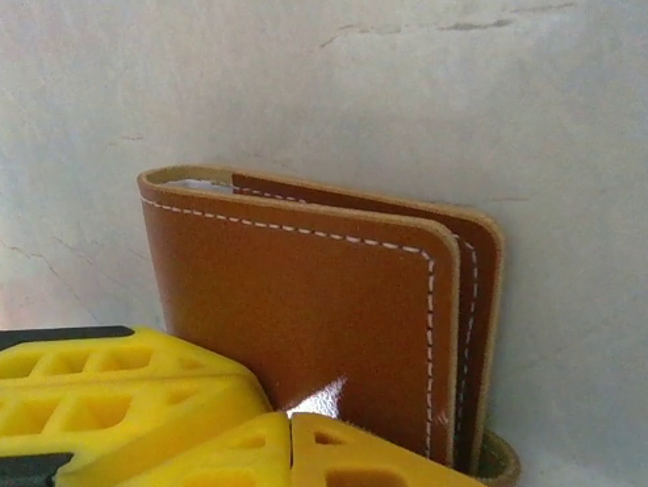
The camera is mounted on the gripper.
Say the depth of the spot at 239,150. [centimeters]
approx. 11.1 cm
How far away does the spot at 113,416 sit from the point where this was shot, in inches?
approx. 3.7 in
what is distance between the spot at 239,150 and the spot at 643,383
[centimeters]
approx. 8.3 cm
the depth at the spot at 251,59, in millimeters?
approx. 102 mm
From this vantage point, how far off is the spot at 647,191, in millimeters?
approx. 71 mm
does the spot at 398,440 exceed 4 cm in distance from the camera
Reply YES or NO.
YES
